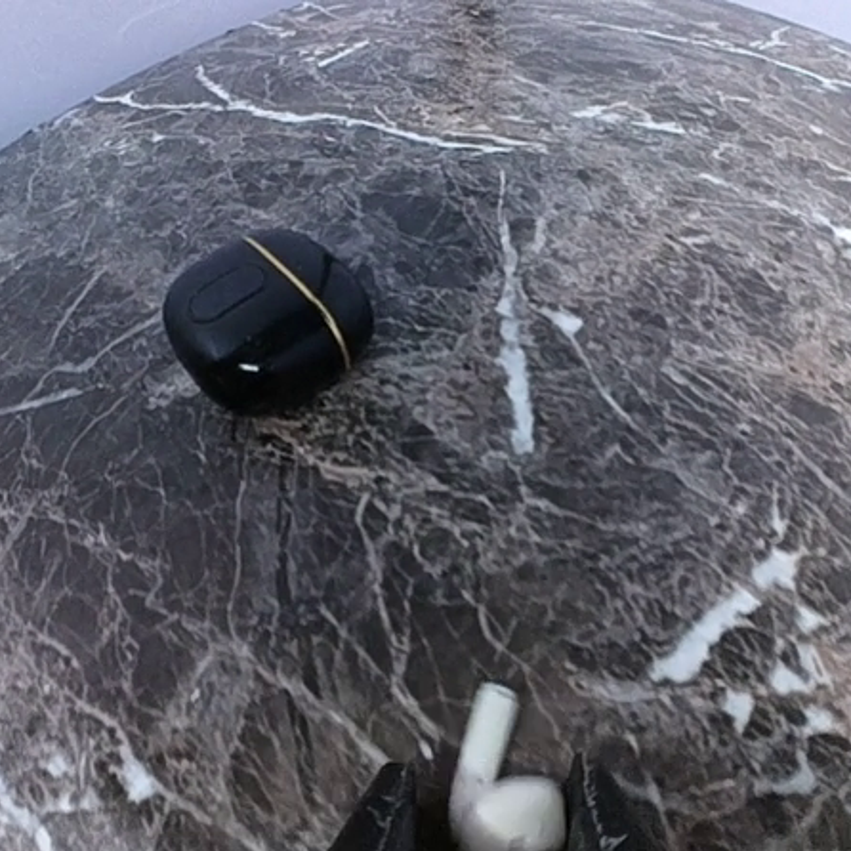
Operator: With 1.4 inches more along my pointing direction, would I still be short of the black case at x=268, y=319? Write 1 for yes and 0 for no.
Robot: 1
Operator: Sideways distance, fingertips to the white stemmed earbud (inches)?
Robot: It's 0.1 inches to the right.
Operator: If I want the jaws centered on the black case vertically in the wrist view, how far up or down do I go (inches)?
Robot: Jog 2.2 inches up.
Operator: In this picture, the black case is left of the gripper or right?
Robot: Confirmed: left.
